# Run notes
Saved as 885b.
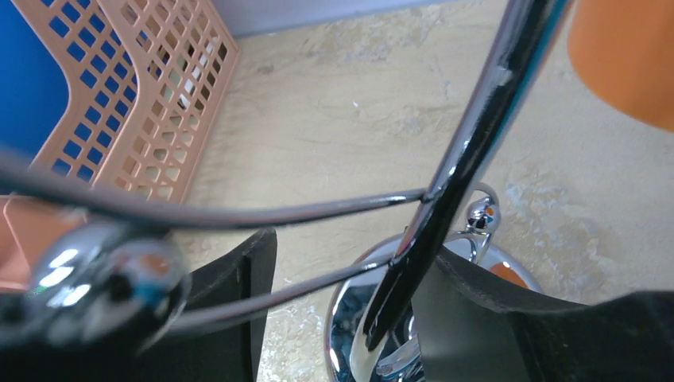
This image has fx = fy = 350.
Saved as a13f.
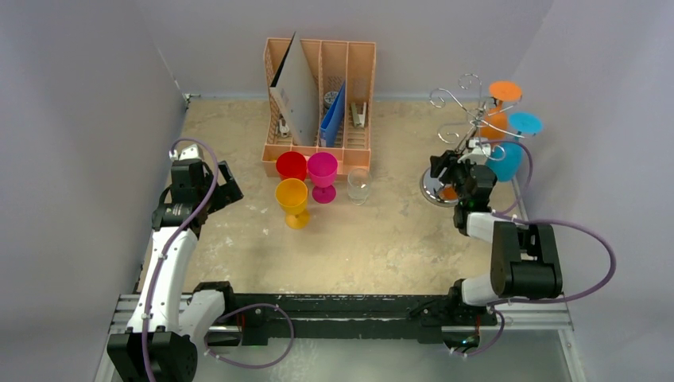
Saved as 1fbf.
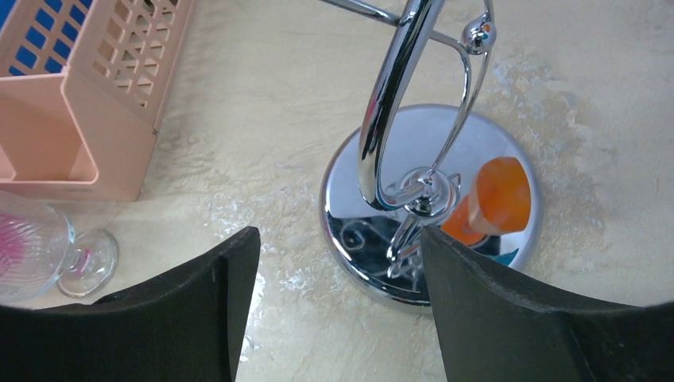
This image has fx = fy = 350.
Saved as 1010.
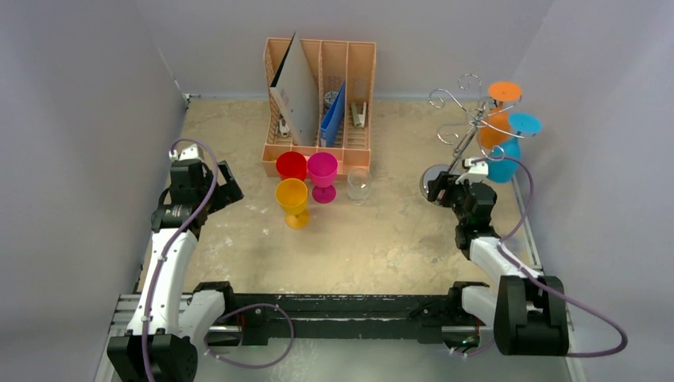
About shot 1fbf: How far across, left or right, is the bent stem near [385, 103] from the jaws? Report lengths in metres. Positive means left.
-0.015
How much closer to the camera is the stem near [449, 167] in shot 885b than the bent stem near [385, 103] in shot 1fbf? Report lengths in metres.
0.034
